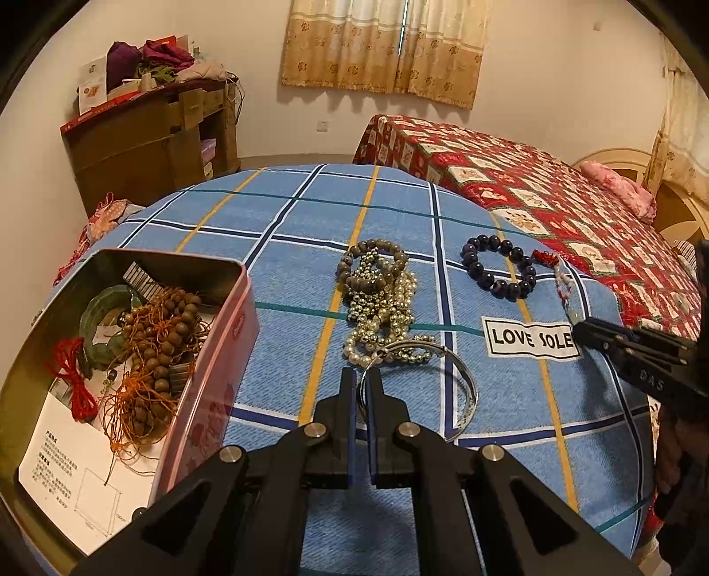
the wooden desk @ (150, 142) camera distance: 66.9 cm
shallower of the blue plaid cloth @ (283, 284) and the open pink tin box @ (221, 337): The open pink tin box
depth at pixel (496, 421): 13.6 cm
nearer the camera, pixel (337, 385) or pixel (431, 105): Pixel (337, 385)
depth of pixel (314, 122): 172.2 cm
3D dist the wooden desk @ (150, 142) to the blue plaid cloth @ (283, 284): 106.0 cm
